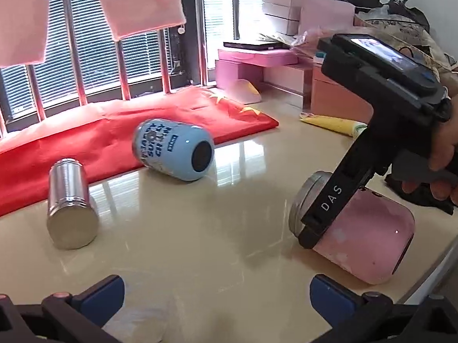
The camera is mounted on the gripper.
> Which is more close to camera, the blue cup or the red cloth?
blue cup
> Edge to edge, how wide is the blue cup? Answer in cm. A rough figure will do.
8
